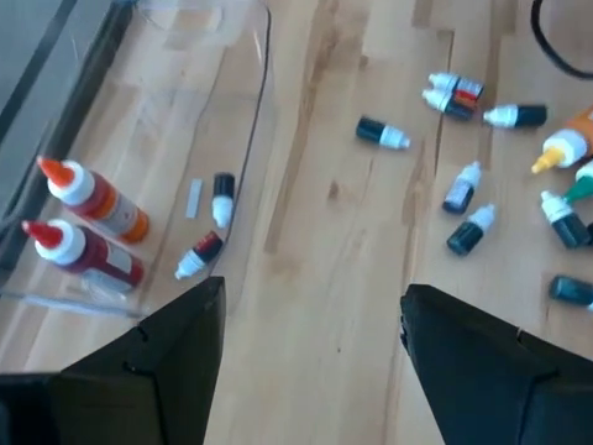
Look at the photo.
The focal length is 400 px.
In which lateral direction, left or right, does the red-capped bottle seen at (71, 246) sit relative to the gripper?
For the red-capped bottle seen at (71, 246), it's left.

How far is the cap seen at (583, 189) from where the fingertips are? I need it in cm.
33.5 cm from the fingertips.

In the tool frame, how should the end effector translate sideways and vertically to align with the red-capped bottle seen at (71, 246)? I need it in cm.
The gripper should go 15.4 cm left and 5.0 cm down.

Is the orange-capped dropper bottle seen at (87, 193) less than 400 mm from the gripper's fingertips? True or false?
true

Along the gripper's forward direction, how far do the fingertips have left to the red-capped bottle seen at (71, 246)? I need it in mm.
About 153 mm, forward only.

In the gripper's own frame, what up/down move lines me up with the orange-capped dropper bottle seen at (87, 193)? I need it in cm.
Shift 2.1 cm down.

